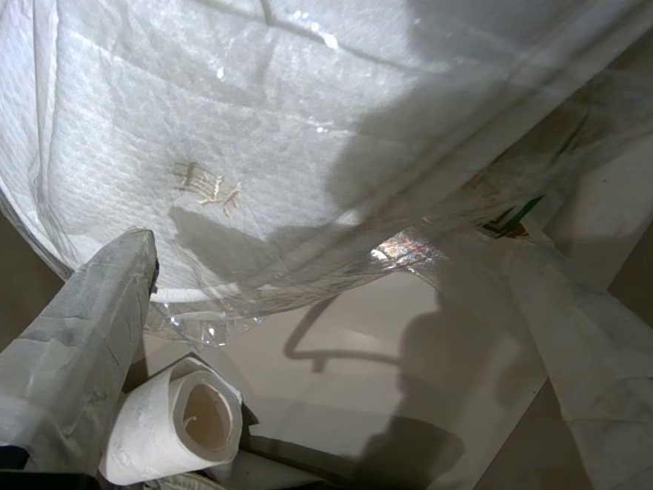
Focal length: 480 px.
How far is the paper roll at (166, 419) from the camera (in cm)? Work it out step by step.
Real span: about 6.5 cm
Opposite edges: (156, 374), (178, 474)
Span in pixels = sqrt((178 - 156)^2 + (474 - 374)^2) = 102 px
Distance = focal length * real span / span in pixels = 480 * 6.5 / 102 = 30.6 cm
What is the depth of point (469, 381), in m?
0.255
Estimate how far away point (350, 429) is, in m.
0.311
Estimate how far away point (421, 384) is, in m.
0.268
